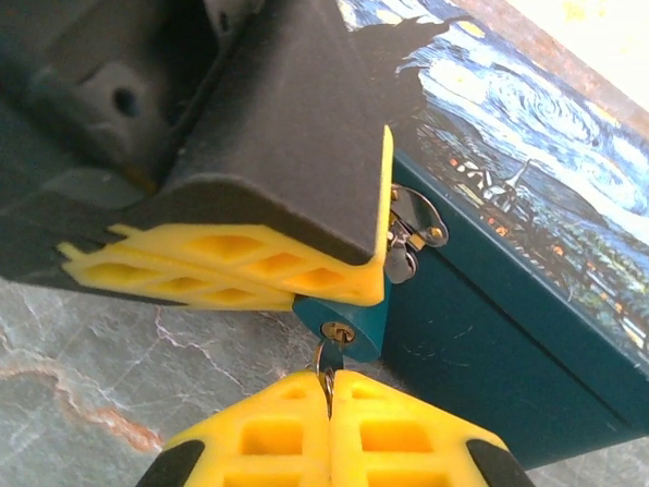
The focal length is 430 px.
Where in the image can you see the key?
[329, 362]

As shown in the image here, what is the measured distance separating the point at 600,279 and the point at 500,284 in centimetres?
2.9

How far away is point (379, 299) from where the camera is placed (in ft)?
0.305

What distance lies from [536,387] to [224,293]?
0.089m

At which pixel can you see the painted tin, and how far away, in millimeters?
(503, 302), 108 millimeters

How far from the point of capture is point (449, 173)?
116 mm

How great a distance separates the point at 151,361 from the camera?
0.138m

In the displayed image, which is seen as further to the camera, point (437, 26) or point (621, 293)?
point (437, 26)

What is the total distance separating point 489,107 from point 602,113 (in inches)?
2.70

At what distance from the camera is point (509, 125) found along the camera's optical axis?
0.144m

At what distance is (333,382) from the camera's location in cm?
8.4

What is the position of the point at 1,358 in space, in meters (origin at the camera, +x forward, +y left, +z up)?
(0.125, 0.094, -0.033)

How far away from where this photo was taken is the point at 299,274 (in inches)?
2.83

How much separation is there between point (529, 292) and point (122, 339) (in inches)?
4.82

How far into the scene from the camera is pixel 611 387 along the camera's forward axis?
10.1 centimetres

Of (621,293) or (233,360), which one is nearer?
(621,293)

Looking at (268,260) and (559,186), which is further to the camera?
(559,186)

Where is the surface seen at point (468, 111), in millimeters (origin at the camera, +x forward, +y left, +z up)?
(141, -49, 44)

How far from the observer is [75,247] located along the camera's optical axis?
0.057m
